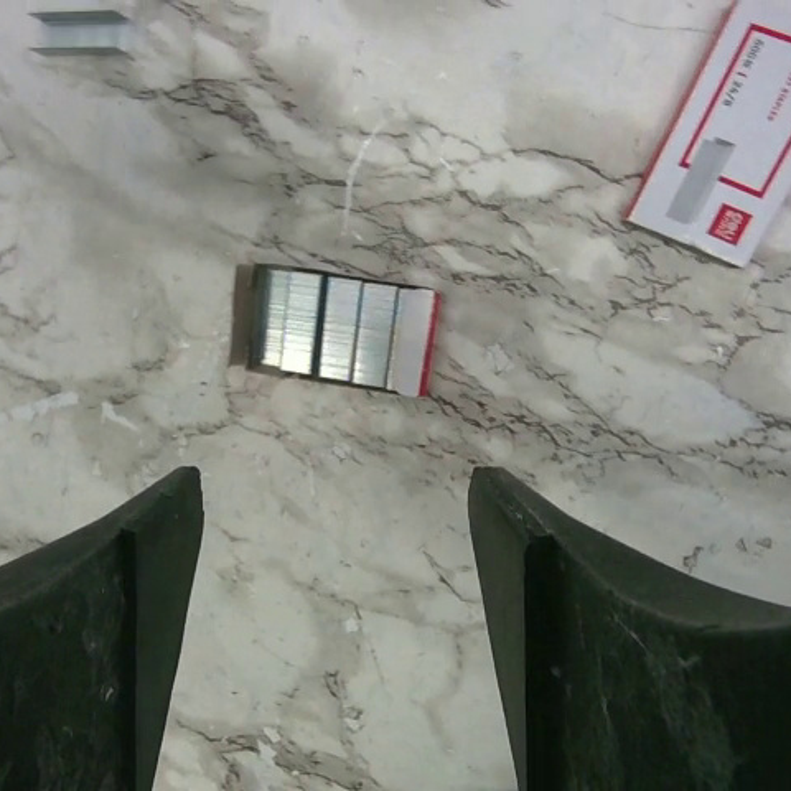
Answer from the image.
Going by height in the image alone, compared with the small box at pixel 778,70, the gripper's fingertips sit lower.
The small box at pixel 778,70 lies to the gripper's right.
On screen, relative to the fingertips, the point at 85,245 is higher.
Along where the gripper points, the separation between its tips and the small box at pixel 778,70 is 0.110 m.
